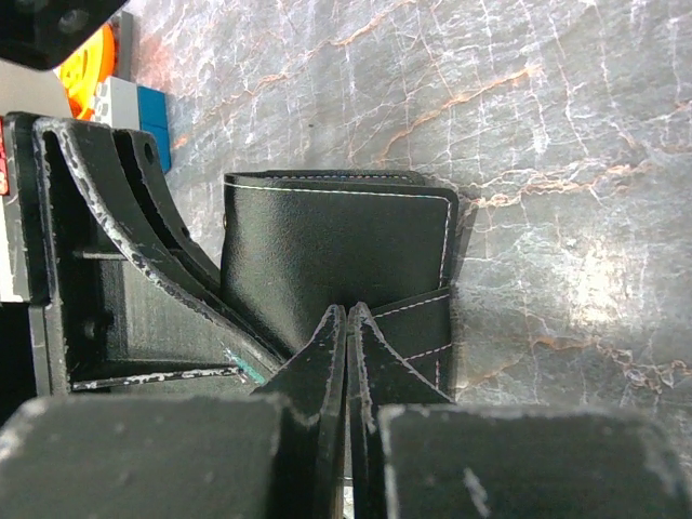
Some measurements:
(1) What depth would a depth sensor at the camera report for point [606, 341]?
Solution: 12.4 cm
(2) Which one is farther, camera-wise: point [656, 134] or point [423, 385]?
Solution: Point [656, 134]
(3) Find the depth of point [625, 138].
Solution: 12.4 cm
